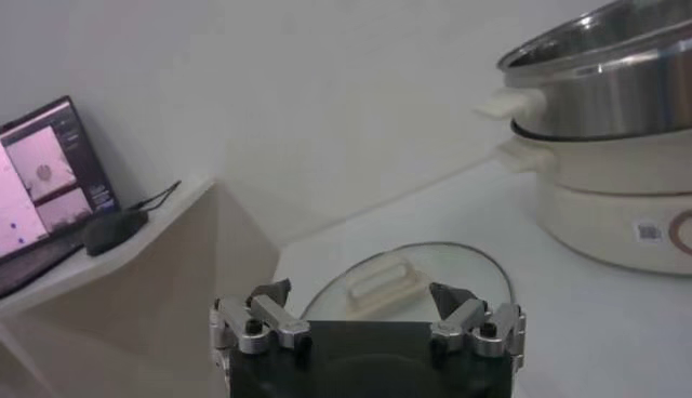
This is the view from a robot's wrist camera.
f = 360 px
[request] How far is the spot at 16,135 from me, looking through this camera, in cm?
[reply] 65.8 cm.
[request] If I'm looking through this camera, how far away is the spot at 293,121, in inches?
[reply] 27.1 in.
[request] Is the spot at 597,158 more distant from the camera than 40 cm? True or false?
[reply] False.
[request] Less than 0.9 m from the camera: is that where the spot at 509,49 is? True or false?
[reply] True.
